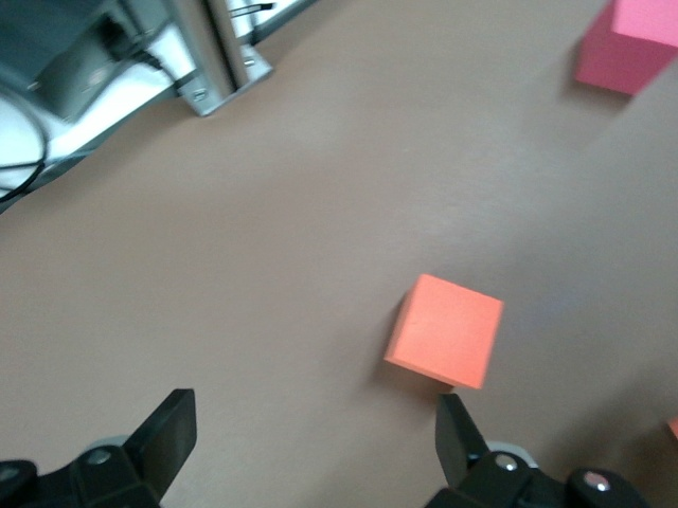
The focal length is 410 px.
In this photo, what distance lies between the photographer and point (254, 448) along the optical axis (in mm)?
311

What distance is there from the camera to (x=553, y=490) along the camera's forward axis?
101 mm

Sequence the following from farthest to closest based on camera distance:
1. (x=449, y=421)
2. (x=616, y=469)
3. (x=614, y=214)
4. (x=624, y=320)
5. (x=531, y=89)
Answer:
(x=531, y=89)
(x=614, y=214)
(x=624, y=320)
(x=616, y=469)
(x=449, y=421)

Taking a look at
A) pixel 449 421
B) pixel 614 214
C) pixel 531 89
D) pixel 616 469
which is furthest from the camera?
pixel 531 89

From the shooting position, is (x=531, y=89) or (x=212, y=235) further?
(x=531, y=89)

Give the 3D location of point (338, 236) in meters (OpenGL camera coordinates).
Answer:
(-0.003, 0.019, -0.358)

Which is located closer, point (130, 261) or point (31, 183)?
point (130, 261)

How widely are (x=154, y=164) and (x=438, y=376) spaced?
30.7 cm

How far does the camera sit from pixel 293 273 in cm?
34.9

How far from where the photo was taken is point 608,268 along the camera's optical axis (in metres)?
0.352

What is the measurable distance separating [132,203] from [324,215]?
0.172 metres

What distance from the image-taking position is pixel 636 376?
1.072 ft

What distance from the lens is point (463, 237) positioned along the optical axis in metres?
0.359

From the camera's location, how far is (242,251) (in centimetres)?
35.4

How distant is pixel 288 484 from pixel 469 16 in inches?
18.59

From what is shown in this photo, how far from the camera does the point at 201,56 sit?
1.090ft

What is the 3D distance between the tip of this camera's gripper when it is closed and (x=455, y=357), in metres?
0.138

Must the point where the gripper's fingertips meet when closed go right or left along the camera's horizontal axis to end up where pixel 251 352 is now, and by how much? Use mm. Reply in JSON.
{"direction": "left", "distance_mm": 63}

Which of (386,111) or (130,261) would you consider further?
(386,111)

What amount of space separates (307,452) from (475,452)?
0.745 ft

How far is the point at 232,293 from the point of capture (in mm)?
344

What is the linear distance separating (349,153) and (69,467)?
325 mm

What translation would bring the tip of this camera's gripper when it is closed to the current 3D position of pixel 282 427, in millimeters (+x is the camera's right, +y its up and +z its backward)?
(-36, -68, -151)

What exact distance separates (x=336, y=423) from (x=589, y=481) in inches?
9.52

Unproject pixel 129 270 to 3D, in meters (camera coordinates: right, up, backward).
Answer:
(-0.181, -0.010, -0.349)

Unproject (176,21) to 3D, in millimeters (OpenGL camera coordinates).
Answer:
(-126, 180, -309)

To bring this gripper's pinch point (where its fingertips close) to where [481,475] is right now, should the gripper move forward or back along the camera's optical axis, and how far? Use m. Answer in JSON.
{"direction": "back", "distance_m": 0.065}
